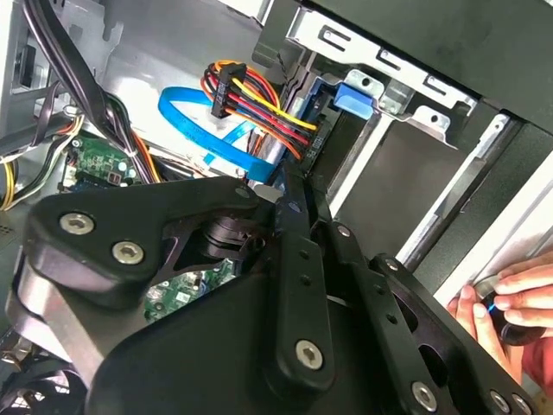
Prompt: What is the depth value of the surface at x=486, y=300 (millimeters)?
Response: 377 mm.

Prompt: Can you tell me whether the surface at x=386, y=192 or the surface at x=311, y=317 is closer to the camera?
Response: The surface at x=311, y=317.

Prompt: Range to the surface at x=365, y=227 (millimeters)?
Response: 268 mm.

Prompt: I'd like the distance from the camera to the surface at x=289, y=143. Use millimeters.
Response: 159 mm.

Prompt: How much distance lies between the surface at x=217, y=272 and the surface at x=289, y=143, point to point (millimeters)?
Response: 233 mm.

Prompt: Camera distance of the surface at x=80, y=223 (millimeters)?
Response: 69 mm.

